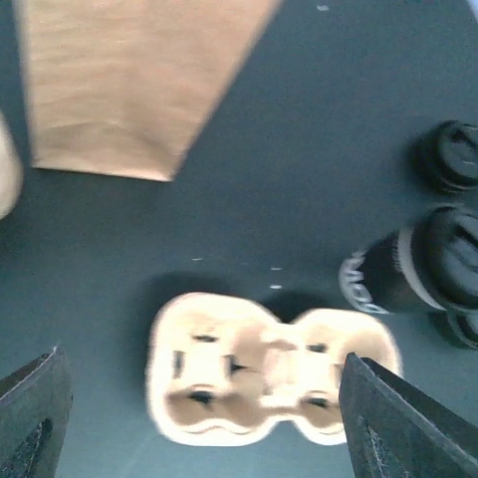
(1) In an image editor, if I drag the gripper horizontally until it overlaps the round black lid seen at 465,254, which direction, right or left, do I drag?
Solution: Right
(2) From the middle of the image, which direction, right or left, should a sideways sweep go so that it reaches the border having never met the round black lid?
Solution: Left
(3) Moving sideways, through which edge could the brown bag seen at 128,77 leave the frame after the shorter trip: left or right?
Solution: Left
